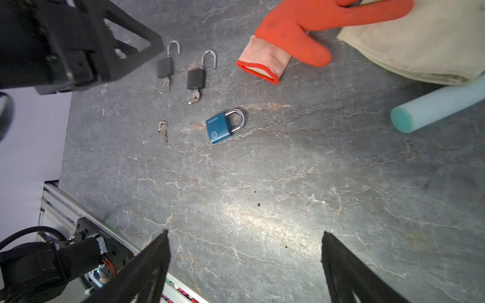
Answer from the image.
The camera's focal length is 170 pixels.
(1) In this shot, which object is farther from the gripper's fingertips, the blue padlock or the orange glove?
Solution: the orange glove
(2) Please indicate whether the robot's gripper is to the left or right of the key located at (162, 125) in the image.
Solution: right
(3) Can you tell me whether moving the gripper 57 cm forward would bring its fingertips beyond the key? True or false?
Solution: true
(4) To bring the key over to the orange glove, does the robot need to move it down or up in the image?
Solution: up
